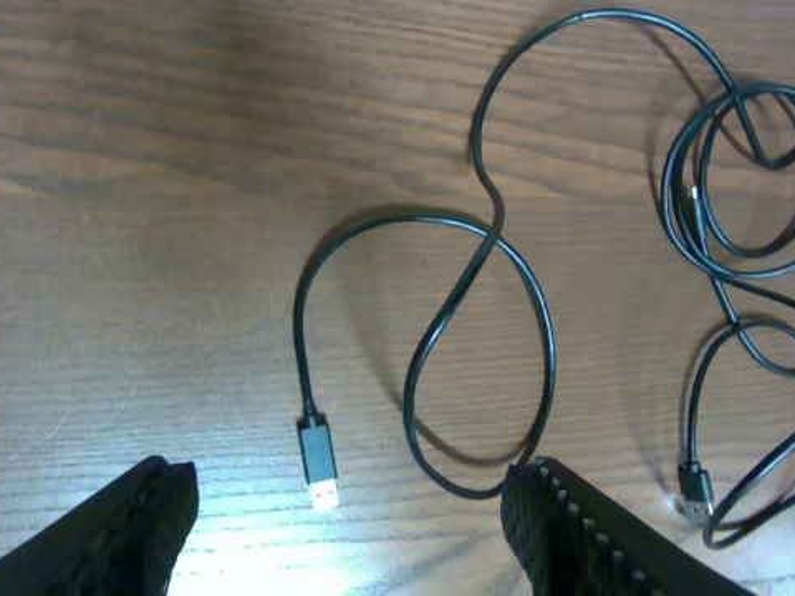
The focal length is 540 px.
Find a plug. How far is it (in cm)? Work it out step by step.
Pixel: (313, 432)
Opposite edges: (311, 415), (327, 508)
Span in pixels = √((327 - 311)² + (508 - 415)²) = 94 px
Real span ≈ 4.6 cm
Distance from the camera = focal length · real span / span in pixels = 540 · 4.6 / 94 = 26.4 cm
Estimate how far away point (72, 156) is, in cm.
23.6
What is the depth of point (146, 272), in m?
0.242
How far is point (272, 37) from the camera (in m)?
0.264
